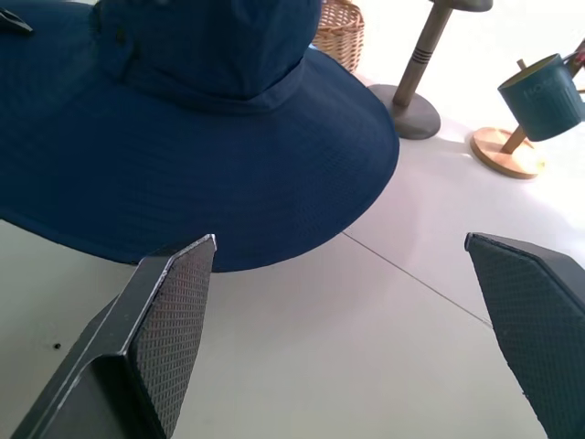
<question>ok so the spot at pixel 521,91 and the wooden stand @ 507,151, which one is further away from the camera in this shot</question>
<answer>the wooden stand @ 507,151</answer>
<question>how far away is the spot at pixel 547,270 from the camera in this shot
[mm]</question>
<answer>72 millimeters</answer>
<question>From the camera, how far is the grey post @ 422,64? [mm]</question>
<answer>453 millimeters</answer>
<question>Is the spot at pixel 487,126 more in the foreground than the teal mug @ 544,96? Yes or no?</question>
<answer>no</answer>
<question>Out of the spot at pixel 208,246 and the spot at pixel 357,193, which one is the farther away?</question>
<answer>the spot at pixel 357,193</answer>
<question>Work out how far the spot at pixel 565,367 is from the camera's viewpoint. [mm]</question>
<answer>66 millimeters</answer>
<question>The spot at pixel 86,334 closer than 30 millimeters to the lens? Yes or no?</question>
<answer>no</answer>
